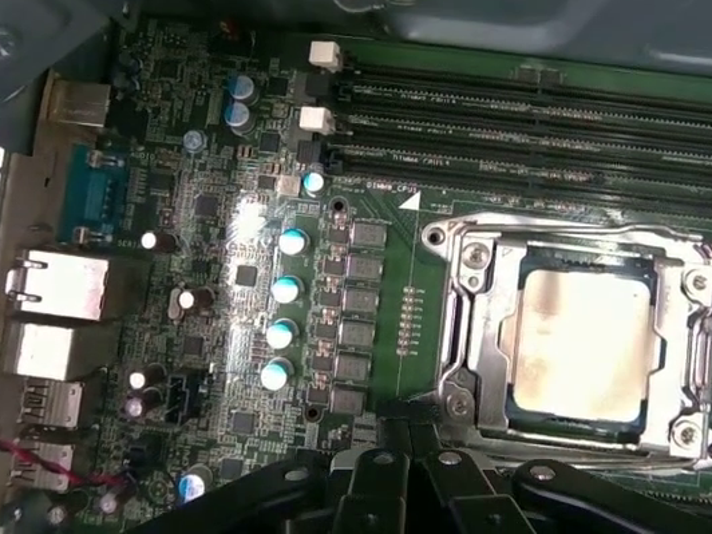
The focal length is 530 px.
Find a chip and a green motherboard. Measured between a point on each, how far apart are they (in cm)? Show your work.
Chip: pixel (359, 300), depth ≈ 16.5 cm
Green motherboard: pixel (229, 196), depth ≈ 17.5 cm
Offset across the image ≈ 5.4 cm
Depth offset = 17.5 − 16.5 = 1.0 cm
Distance = √(offset across the image² + depth offset²) = √(5.4² + 1.0²) = 5.5 cm
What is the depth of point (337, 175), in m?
0.17
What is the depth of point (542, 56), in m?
0.18
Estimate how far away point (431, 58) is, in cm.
17.7
